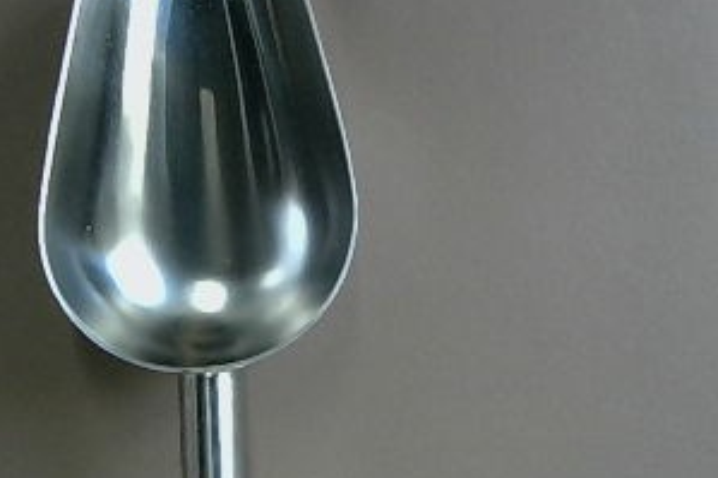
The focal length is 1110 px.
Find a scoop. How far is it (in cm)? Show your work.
Position in the image: (200, 198)
Edges: (54, 290), (303, 329)
Span in the image = √((303 - 54)² + (329 - 290)²) = 252 px
Real span ≈ 7.5 cm
Distance = focal length · real span / span in the image = 1110 · 7.5 / 252 = 33.0 cm
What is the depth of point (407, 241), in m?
0.377
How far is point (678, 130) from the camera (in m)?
0.377
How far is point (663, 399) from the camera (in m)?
0.377
